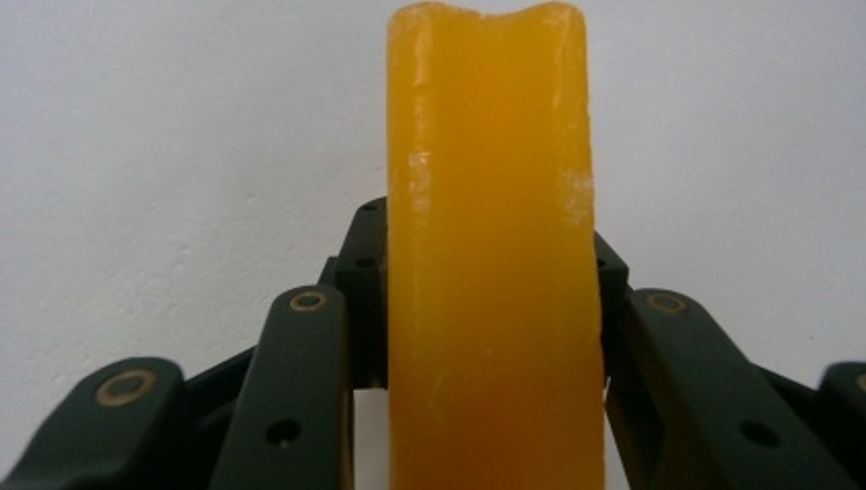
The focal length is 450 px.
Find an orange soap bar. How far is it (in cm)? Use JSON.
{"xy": [495, 309], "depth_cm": 7.2}
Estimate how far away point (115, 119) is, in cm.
13.2
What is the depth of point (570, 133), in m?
0.071
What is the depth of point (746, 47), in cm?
13.4
